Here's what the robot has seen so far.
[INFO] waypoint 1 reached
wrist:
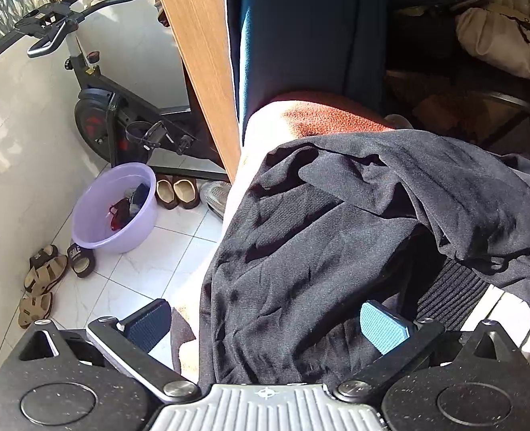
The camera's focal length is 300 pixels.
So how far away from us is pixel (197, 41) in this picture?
Approx. 43.8 centimeters.
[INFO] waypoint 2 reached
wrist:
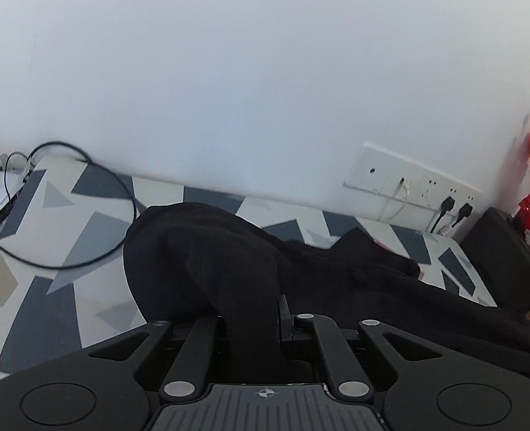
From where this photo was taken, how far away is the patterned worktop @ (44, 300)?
Approx. 26.6 centimeters.
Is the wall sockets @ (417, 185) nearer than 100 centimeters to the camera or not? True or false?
True.
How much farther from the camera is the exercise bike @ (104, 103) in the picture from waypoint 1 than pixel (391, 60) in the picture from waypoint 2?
58.0 centimeters.
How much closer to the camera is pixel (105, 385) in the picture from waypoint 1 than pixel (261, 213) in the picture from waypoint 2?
46.1 centimeters.
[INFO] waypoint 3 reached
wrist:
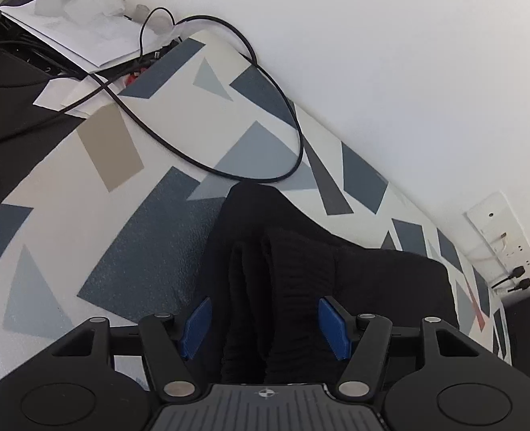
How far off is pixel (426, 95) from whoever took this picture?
Approx. 37.6 centimeters.
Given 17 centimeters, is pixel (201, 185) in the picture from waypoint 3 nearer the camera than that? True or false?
False.
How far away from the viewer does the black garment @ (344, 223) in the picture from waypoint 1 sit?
Approx. 23.9 centimeters.
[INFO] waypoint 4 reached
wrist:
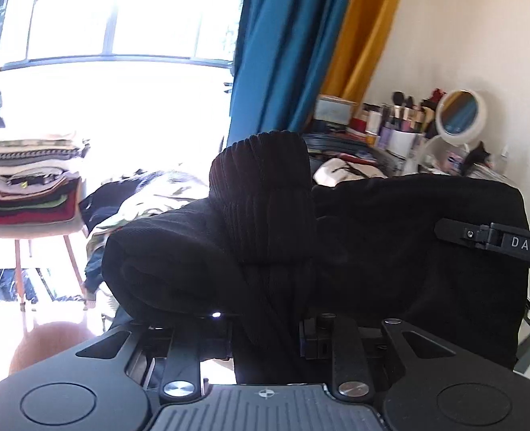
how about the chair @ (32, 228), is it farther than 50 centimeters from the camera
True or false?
True.
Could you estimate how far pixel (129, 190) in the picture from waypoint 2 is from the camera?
Approx. 45.4 centimeters.
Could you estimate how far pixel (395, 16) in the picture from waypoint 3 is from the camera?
Approx. 30.8 centimeters.
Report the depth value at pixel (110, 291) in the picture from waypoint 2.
Approx. 31.1 centimeters.
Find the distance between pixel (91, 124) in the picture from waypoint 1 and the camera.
Approx. 114.5 centimeters.
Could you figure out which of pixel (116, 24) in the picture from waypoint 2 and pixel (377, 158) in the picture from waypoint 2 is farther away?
Pixel (377, 158) in the picture from waypoint 2.
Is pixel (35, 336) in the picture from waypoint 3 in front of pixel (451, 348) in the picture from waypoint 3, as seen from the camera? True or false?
False.
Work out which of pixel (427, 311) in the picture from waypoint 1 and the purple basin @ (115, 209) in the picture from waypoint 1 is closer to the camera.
Pixel (427, 311) in the picture from waypoint 1.
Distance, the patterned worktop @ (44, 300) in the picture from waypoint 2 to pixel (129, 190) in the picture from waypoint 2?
Approx. 23.3 centimeters.
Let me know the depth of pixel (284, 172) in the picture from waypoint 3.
Approx. 32.2 centimeters.
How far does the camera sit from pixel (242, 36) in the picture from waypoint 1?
Approx. 32.4 centimeters.
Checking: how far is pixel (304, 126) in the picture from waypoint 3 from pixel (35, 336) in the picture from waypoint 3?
Approx. 38.8 centimeters.
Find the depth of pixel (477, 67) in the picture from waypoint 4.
Approx. 80.1 centimeters.
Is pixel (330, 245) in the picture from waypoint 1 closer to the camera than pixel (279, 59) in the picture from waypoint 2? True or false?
True.
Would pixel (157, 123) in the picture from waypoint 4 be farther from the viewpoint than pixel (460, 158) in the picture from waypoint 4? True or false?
True.
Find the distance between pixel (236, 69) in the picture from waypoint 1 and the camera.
Approx. 38.2 centimeters.
